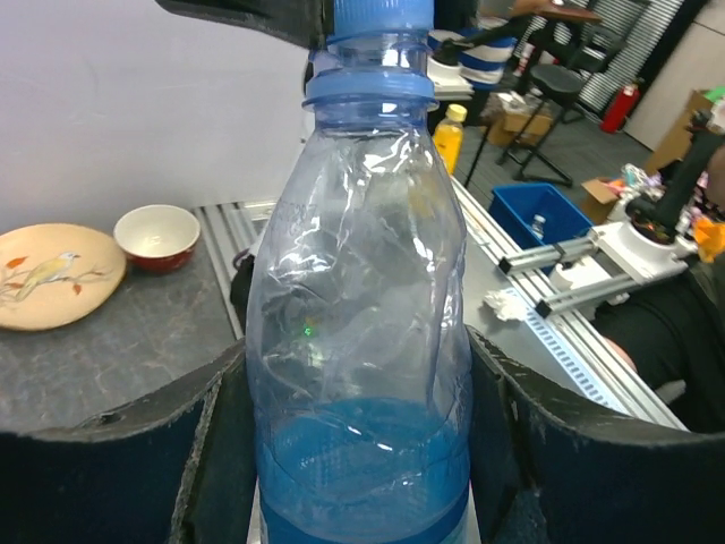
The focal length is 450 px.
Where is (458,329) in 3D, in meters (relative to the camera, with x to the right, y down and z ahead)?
(0.021, 0.013, 0.105)

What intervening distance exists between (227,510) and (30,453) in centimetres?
5.7

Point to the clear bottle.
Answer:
(360, 285)

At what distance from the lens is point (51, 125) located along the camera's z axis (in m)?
0.598

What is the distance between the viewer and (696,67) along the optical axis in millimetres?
3271

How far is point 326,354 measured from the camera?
0.095 m

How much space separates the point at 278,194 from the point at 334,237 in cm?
79.6

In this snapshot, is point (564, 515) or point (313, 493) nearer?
point (564, 515)

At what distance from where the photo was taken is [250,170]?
0.793 metres

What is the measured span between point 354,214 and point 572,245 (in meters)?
0.936

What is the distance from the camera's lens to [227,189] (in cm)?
79.8

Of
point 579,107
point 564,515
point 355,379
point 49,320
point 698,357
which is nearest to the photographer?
point 564,515

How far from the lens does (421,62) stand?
9.8cm

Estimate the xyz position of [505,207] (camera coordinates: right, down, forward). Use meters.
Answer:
(0.525, -0.253, 1.704)

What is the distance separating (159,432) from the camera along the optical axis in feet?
0.208

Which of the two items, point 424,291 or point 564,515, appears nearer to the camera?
point 564,515

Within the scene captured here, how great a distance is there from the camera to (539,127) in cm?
298.0

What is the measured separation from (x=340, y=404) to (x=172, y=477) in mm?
38
